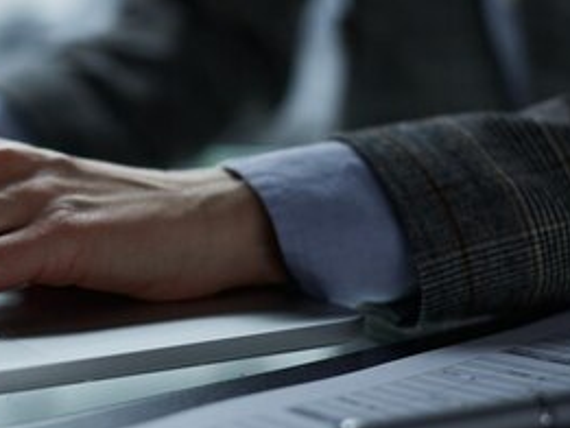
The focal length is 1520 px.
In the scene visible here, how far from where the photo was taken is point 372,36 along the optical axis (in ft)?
4.08

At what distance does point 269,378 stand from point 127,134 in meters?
0.56

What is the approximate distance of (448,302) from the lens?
648mm

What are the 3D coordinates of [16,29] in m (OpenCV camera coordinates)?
(-0.90, -0.62, 5.03)

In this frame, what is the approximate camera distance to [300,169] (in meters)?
0.68

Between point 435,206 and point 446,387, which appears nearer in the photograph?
point 446,387

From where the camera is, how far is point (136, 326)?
0.61 metres

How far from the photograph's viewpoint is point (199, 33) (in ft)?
3.89

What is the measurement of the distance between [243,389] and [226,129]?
0.67 meters

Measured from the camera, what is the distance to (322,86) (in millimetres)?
3519

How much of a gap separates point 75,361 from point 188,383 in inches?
1.7

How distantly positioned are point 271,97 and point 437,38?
15cm

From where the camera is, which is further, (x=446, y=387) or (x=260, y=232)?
(x=260, y=232)

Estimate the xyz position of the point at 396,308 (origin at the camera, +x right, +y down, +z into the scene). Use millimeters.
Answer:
(48, 41, 667)

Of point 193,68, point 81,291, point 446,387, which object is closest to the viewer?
point 446,387

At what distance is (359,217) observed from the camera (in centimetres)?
66

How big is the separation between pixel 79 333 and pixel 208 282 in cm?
8

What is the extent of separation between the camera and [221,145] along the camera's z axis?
1258 mm

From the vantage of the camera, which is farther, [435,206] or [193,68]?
[193,68]

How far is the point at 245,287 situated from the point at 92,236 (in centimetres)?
9

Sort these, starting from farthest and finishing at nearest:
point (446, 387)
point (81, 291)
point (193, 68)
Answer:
1. point (193, 68)
2. point (81, 291)
3. point (446, 387)

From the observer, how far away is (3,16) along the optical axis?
5.17 metres

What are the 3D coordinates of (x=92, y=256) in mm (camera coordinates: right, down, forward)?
(-78, 17, 618)
